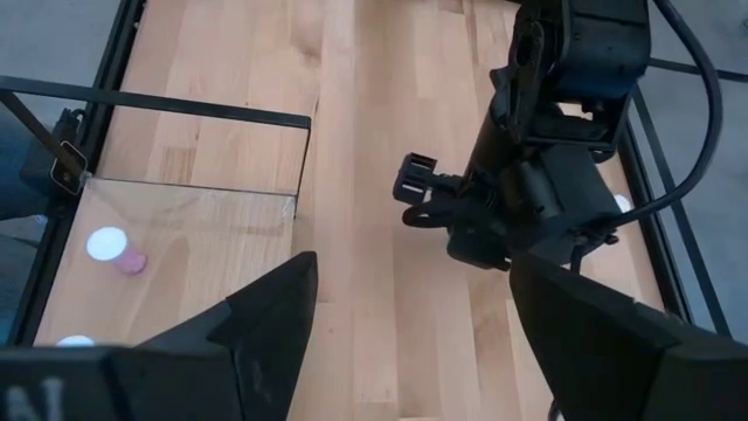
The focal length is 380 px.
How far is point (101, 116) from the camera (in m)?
0.43
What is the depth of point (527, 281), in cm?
9.6
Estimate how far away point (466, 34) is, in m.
0.63
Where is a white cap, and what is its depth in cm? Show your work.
Location: (108, 240)
Edge pixels: (106, 227), (106, 260)
Apparent size = 260 - 227 = 33 px
Real size ≈ 2.5 cm
Depth = focal length · real size / apparent size = 380 · 2.5 / 33 = 28.8 cm
